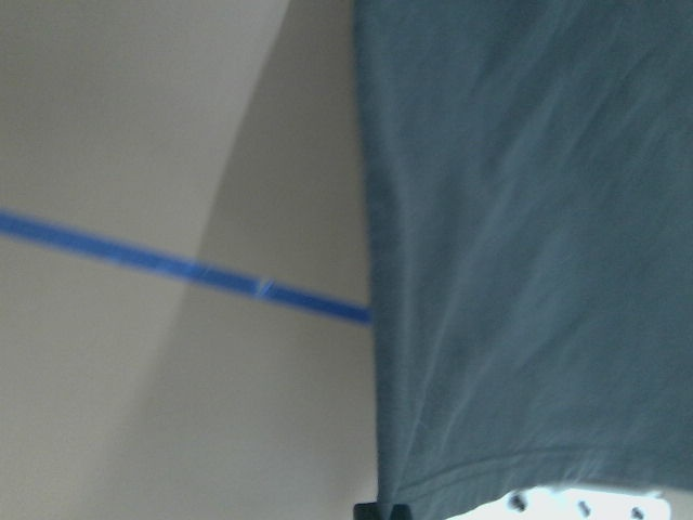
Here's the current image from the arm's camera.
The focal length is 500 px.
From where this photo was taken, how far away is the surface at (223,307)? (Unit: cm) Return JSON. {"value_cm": 25.6}
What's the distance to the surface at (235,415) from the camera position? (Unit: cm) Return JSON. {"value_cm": 26.8}
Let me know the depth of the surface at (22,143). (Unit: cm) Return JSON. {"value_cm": 22.2}
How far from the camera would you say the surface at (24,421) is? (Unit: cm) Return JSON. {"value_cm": 23.6}
